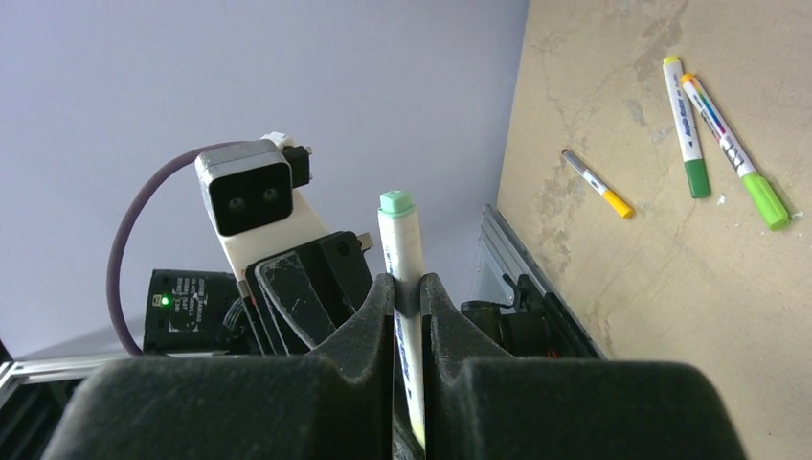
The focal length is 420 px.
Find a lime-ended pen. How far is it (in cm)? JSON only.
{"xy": [771, 208], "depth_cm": 26.9}
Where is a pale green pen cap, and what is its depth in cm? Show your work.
Position in the image: (395, 208)
Opposite edges: (380, 205), (414, 205)
Apparent size = 414 - 380 = 34 px
Physical size: about 1.1 cm
Depth = focal length * physical size / apparent size = 420 * 1.1 / 34 = 13.6 cm
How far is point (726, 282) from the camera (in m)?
0.316
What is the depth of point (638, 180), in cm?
40.2
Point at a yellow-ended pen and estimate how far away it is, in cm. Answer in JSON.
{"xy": [619, 205], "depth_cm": 41.9}
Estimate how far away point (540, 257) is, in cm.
61.7
